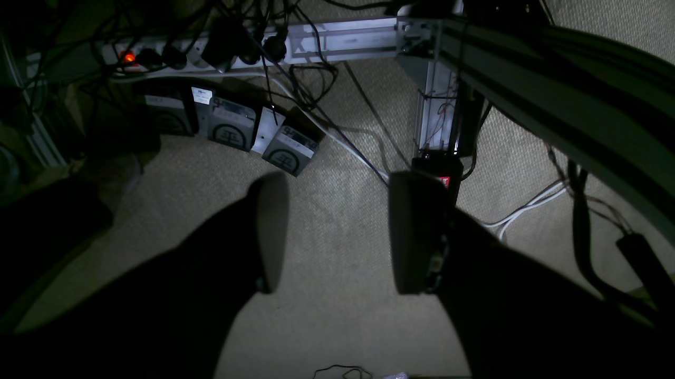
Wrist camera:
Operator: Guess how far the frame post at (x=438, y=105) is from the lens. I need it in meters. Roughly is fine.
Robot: 0.52 metres or so.
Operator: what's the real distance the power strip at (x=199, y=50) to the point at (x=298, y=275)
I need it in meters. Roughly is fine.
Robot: Roughly 0.69 metres.
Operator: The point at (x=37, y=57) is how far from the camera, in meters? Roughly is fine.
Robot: The depth is 0.46 metres.
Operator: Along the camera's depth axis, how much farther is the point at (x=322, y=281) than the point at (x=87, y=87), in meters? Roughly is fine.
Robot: Approximately 0.36 metres.
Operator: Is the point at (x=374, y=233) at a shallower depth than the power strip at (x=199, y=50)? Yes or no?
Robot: No
